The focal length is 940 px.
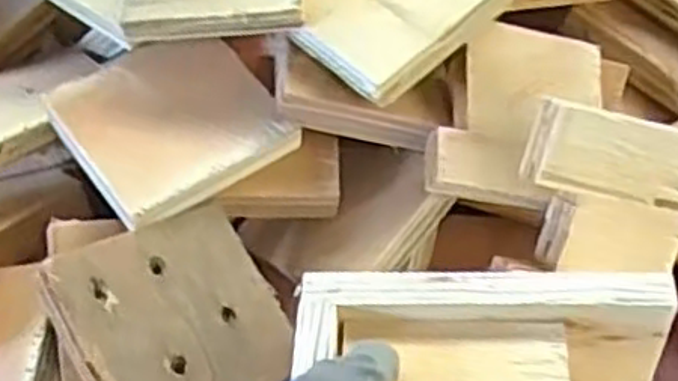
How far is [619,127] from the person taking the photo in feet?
1.35

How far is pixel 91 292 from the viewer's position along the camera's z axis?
1.243ft

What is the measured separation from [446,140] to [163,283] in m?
0.14

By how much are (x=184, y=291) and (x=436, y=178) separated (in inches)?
4.77

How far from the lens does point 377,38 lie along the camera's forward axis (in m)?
0.43

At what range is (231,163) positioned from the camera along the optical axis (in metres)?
0.43

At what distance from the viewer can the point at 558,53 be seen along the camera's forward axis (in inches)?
18.15

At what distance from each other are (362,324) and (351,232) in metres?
0.07

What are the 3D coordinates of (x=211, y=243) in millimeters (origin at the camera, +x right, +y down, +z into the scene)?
(-57, 24, 419)

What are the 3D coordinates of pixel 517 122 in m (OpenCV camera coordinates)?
(0.082, -0.031, 0.437)

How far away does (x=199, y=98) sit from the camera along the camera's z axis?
440 millimetres

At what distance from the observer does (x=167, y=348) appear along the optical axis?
0.38 metres

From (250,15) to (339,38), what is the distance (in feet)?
0.14

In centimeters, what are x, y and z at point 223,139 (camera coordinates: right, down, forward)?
(-5.3, -2.3, 43.0)

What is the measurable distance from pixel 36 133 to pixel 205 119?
0.286 feet

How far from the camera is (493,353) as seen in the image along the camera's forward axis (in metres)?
0.36

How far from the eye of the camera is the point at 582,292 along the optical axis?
0.36 meters
